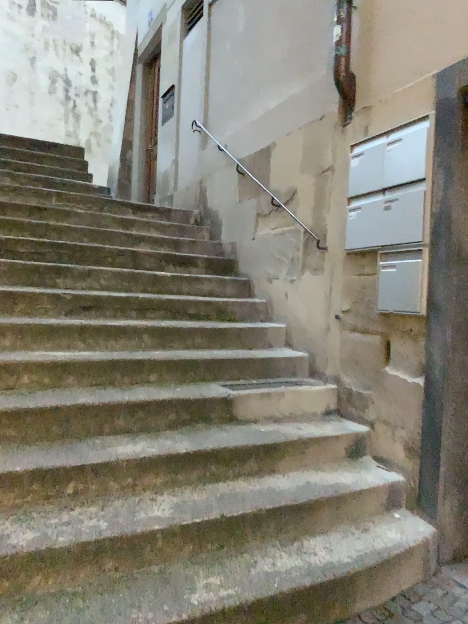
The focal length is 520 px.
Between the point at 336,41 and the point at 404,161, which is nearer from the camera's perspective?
the point at 404,161

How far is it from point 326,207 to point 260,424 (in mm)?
1414

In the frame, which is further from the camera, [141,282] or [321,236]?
[141,282]

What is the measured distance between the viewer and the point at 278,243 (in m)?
3.81

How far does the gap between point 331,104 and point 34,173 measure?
2949 mm

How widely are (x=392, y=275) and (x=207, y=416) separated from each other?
3.91 ft

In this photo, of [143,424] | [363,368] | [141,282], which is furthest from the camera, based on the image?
[141,282]

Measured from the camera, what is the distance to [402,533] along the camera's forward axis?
2.26 m

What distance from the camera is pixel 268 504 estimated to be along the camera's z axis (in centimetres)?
218

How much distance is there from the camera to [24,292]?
320cm

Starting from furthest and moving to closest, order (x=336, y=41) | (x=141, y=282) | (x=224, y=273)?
(x=224, y=273) > (x=141, y=282) > (x=336, y=41)

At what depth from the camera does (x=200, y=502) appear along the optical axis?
2076 millimetres

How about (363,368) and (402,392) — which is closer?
(402,392)

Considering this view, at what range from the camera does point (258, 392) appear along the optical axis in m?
2.81

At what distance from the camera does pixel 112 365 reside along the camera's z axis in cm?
276

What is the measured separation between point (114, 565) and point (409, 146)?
225 centimetres

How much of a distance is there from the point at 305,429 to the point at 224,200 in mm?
2602

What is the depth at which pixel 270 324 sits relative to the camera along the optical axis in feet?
11.9

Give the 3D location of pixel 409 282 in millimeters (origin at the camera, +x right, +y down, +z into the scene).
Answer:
(871, -111, 2572)

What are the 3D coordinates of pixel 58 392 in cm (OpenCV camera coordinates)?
(-82, 41, 245)

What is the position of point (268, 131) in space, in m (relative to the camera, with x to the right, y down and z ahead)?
(0.27, -1.33, 4.01)

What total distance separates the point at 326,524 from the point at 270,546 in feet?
1.02

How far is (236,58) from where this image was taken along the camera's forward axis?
466cm
